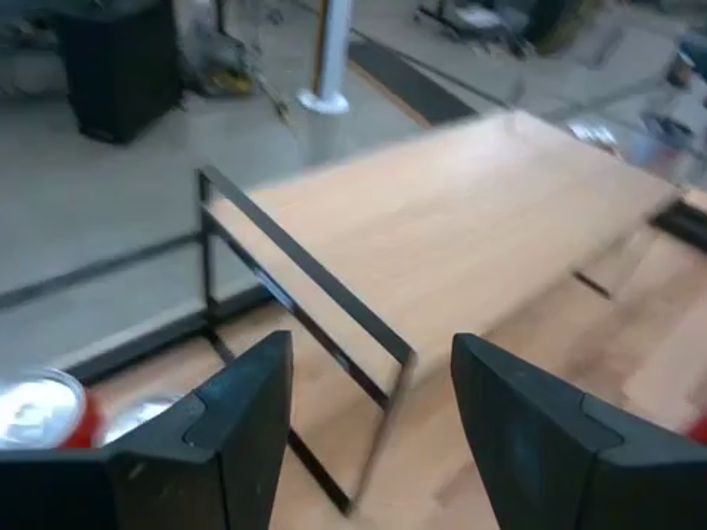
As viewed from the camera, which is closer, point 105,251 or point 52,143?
point 105,251

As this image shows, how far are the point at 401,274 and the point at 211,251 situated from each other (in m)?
0.150

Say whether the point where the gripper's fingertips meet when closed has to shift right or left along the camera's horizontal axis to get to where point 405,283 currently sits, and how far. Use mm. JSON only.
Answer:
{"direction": "right", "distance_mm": 29}

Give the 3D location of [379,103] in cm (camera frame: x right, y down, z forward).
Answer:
(15.4, -98.9, 294.7)

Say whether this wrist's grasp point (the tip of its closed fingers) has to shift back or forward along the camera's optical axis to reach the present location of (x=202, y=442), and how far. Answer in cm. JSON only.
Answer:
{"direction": "back", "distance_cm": 5.2}

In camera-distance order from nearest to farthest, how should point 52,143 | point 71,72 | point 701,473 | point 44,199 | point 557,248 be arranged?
point 701,473 → point 557,248 → point 44,199 → point 71,72 → point 52,143

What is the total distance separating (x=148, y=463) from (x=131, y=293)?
5.512 feet

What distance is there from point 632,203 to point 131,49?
222.5 cm

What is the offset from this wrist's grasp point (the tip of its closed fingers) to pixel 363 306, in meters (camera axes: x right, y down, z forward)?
(0.000, 0.001, 0.131)

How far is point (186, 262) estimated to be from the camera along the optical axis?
1695mm

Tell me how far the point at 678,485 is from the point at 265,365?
60 mm

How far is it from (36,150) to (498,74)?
303.3 cm

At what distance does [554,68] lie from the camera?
3796 mm

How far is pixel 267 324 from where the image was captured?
0.457 metres

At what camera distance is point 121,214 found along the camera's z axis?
1858mm

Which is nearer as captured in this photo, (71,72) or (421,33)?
(71,72)

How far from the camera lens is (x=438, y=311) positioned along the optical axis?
29.6 centimetres

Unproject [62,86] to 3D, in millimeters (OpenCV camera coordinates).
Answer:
(-1570, -965, 2483)

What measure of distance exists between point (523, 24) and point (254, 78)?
8.196 feet

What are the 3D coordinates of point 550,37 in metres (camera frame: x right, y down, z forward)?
(1.602, -1.860, 3.974)

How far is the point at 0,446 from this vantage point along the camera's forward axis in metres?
0.218

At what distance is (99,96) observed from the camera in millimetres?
2082

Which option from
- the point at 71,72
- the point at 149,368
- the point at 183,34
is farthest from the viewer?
the point at 183,34

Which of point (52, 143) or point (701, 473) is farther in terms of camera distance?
point (52, 143)

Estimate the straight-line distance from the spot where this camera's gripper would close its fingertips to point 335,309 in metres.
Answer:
0.176

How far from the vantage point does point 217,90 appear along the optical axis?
2.770 meters

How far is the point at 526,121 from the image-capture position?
53.9 cm
